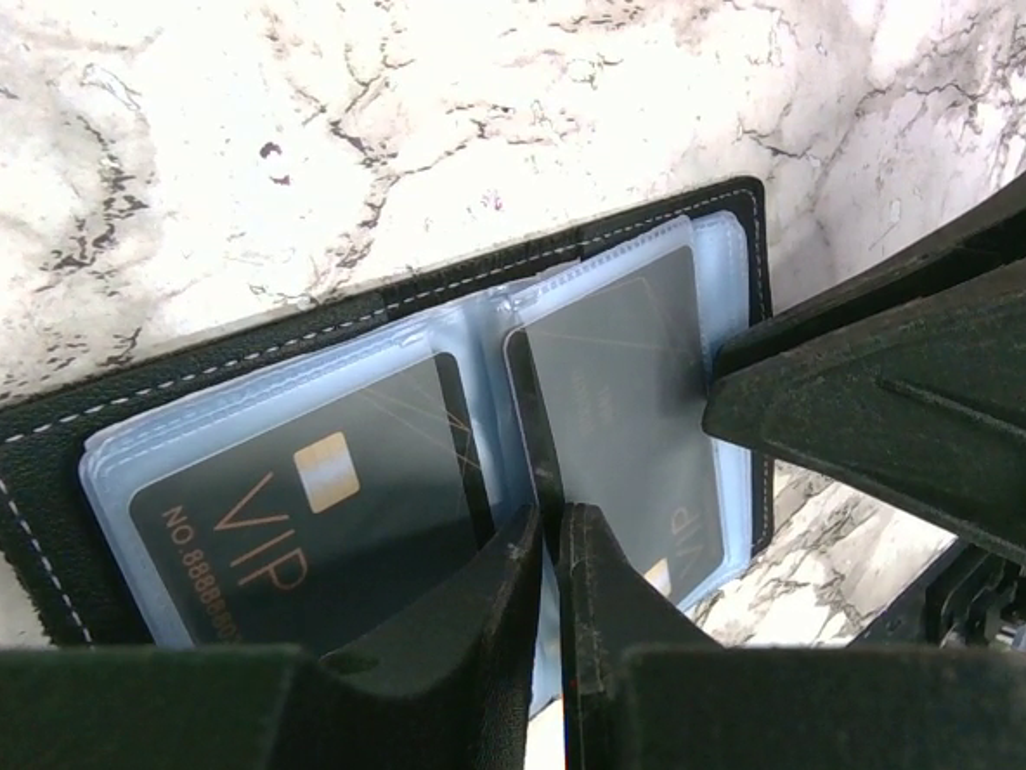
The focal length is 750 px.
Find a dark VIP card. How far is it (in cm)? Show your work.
Position in the image: (309, 528)
Edges: (171, 597), (476, 460)
Size in pixels = √((476 - 171)² + (597 - 460)²) = 334 px
Actual size ≈ 5.2 cm
Depth = focal length × actual size / size in pixels = 750 × 5.2 / 334 = 11.7 cm
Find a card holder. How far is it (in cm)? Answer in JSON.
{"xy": [18, 450], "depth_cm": 9.1}
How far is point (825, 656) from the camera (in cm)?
3.4
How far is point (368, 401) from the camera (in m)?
0.118
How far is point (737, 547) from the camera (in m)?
0.202
